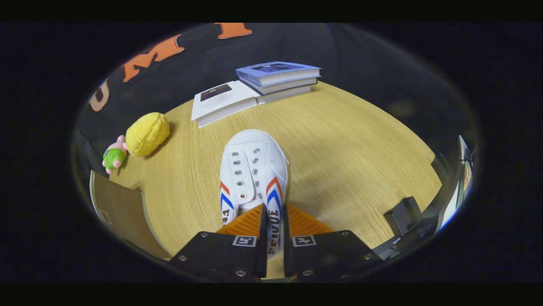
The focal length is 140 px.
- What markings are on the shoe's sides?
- Red and blue stripes, with lettering
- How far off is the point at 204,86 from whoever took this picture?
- 19.9 inches
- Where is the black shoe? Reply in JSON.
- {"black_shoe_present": false, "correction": "The shoe is white with red and blue stripes", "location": "at the gripper, in the lower middle of the view"}
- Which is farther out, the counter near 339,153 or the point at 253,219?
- The counter near 339,153
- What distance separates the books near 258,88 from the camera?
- 11.1 inches
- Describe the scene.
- A wide, round-edged view shows a light wood-grain surface with a white shoe at the gripper's orange fingers. Some books lie toward the back, and a yellow rounded object and a small pink and green item sit on the left. Behind them is a dark backdrop with orange letters.
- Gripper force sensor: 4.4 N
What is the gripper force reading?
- 4.4 N
